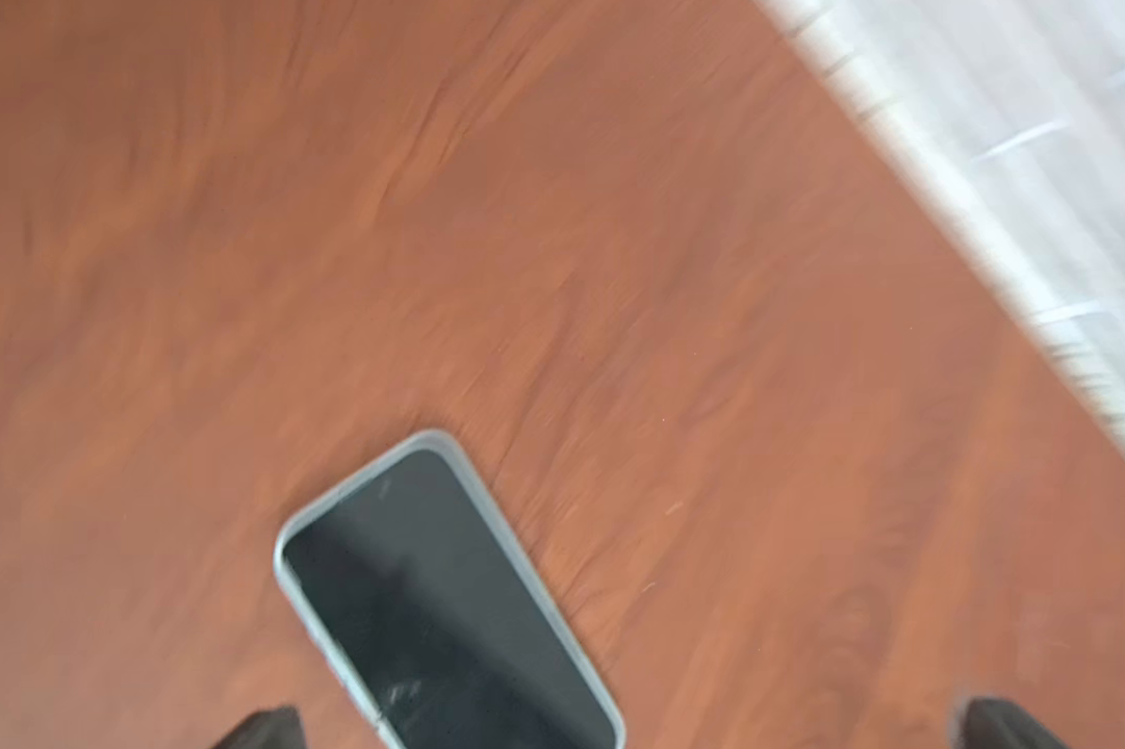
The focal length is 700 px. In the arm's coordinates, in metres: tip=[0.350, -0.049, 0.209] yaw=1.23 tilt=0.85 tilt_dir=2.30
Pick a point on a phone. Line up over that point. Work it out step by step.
Phone: at (414, 588)
Spot straight below the gripper: (391, 594)
Offset right in the picture ≈ 0.008 m
Offset up in the picture ≈ 0.002 m
Picture right, in the arm's axes = (cos(yaw), sin(yaw)) = (cos(1.23), sin(1.23)) = (0.334, 0.942)
Picture up, in the arm's axes = (-sin(yaw), cos(yaw)) = (-0.942, 0.334)
Move = offset right × picture right + offset up × picture up = 0.008 × (0.334, 0.942) + 0.002 × (-0.942, 0.334) = (0.001, 0.008) m
Goal = tip + move = (0.350, -0.049) + (0.001, 0.008) = (0.351, -0.041) m
Distance to move = √(0.001² + 0.008²) = 0.008 m
Already lined up (within 0.02 m)? 0.008 < 0.02, so yes
